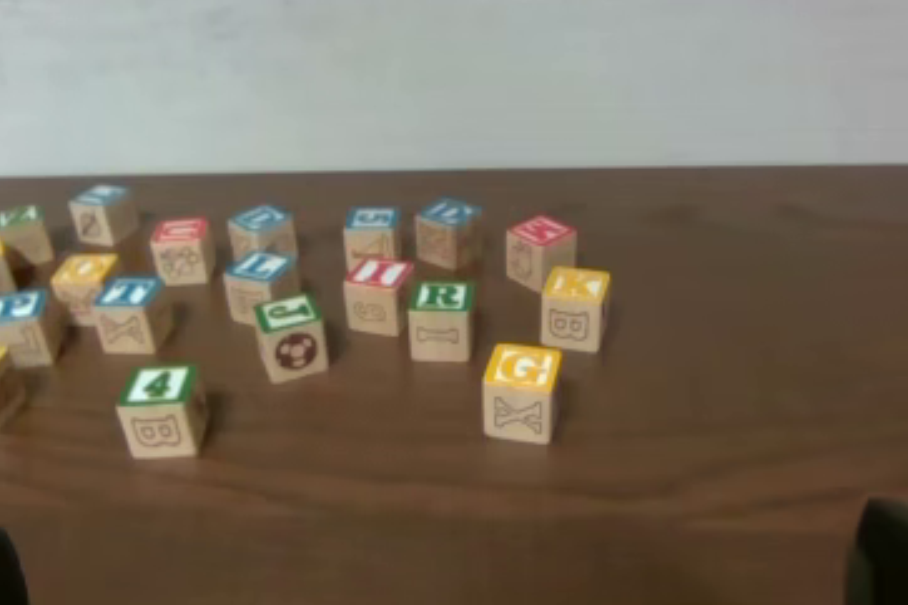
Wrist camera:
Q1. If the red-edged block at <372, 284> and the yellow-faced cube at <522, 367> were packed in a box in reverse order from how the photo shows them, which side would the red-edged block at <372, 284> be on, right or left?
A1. Right.

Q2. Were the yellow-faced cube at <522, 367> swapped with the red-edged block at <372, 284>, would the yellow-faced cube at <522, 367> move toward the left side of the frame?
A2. Yes.

